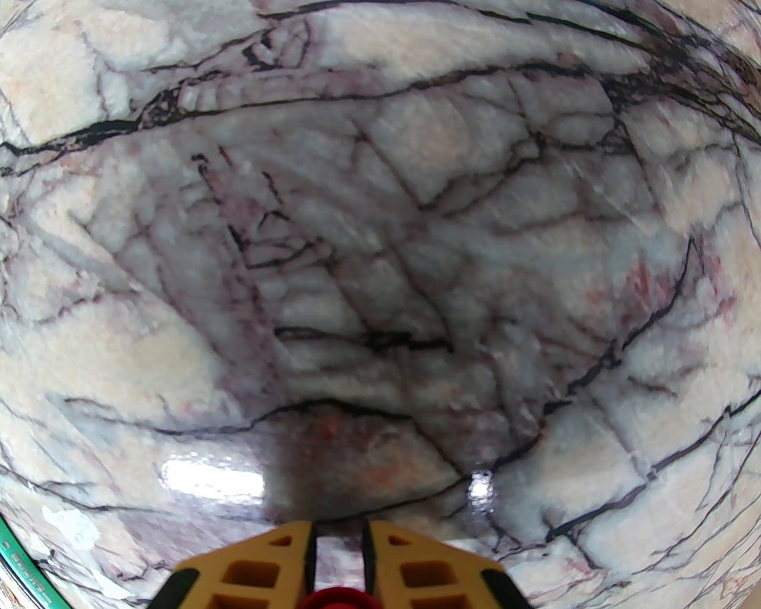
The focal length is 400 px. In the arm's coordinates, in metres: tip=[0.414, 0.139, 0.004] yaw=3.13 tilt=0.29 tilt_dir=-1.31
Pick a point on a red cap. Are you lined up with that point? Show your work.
Red cap: at (339, 597)
Where the gripper would land: (352, 507)
Error right in the picture ≈ 0.000 m
Error up in the picture ≈ 0.001 m
Picture right, in the arm's axes = (cos(yaw), sin(yaw)) = (cos(3.13), sin(3.13)) = (-1.000, 0.012)
Picture up, in the arm's axes = (-sin(yaw), cos(yaw)) = (-0.012, -1.000)
Move = error right · picture right + error up · picture up = 0.000 · (-1.000, 0.012) + 0.001 · (-0.012, -1.000) = (0.000, -0.001) m
Target = tip + move = (0.414, 0.139) + (0.000, -0.001) = (0.414, 0.138) m
Distance to move = √(0.000² + (-0.001)²) = 0.001 m
Lined up (within 0.02 m)? 0.001 < 0.02, so yes
